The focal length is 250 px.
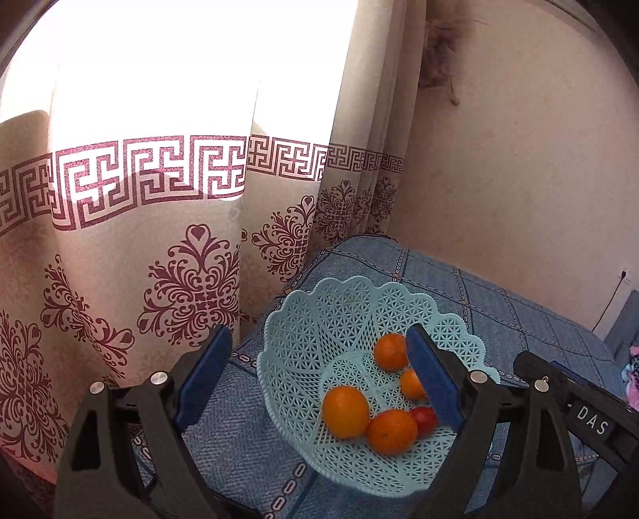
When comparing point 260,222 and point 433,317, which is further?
point 260,222

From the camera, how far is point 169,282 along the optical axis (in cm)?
17.8

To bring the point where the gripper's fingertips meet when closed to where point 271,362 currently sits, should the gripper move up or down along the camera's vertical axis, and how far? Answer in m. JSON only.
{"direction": "down", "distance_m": 0.038}

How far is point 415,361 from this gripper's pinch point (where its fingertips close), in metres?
0.057

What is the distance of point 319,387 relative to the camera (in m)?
0.194

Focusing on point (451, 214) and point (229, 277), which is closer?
point (229, 277)

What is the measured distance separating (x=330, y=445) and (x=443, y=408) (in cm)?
11.1

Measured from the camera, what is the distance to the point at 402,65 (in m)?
0.498

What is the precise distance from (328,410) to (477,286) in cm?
41.4

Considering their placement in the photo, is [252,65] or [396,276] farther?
[396,276]

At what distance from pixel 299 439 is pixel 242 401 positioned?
0.068 metres

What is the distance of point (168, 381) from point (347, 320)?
20.4cm

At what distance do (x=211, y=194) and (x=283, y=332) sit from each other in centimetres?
12.3

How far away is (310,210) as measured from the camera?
32.6 cm

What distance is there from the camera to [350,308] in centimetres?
25.5

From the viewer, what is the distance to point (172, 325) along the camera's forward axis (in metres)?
0.196

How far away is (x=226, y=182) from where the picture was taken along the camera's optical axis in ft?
0.559

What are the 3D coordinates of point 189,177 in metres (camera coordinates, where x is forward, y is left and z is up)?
(0.152, 0.092, 0.060)

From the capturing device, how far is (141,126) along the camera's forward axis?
0.357 ft

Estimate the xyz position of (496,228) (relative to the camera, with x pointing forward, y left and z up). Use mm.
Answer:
(879, -802, 148)

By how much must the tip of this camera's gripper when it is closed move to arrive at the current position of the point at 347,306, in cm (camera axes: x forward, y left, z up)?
(12.3, -3.2, -1.3)

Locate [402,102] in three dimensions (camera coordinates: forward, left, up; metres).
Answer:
(0.567, -0.244, 0.458)

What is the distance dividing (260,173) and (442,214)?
93.8 cm

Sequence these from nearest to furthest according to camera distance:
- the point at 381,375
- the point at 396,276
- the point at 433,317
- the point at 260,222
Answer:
the point at 381,375, the point at 433,317, the point at 260,222, the point at 396,276

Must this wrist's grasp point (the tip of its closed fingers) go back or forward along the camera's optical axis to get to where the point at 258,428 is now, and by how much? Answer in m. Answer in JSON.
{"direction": "forward", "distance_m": 0.020}

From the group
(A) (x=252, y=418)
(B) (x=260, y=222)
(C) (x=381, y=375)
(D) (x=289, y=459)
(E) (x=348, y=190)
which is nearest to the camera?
(D) (x=289, y=459)

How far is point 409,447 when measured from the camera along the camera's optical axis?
0.438 feet
